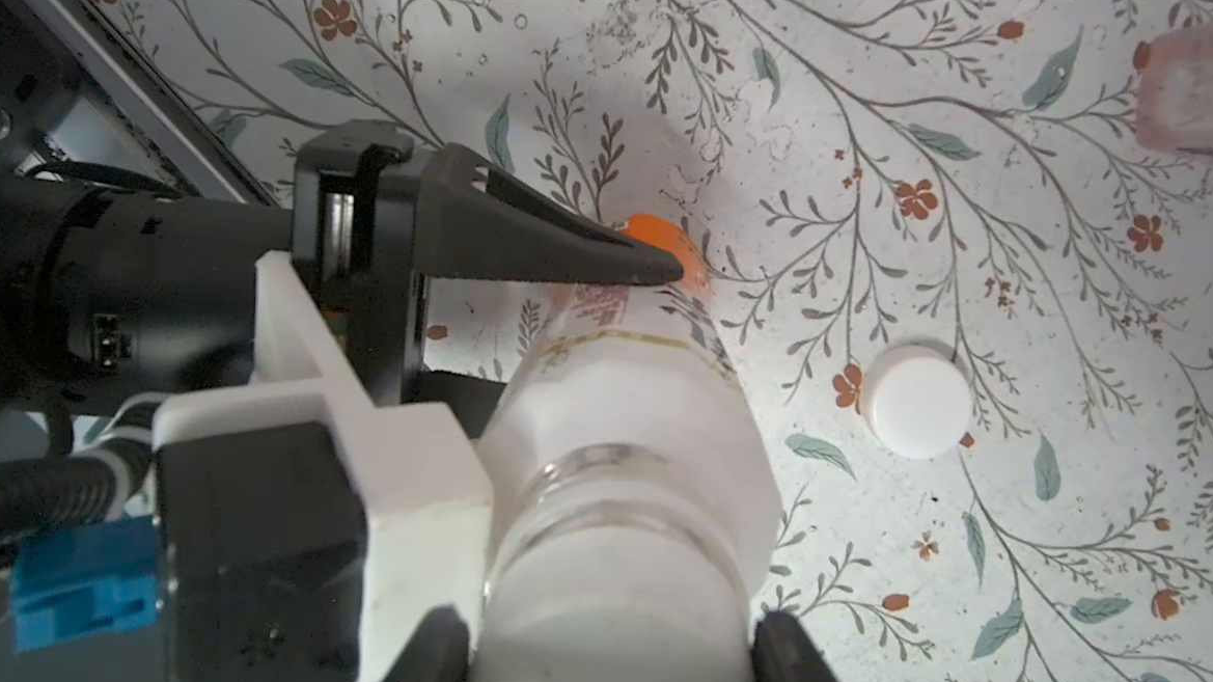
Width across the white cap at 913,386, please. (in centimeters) Just about 3.9 centimeters.
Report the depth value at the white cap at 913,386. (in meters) 0.266 meters or so.
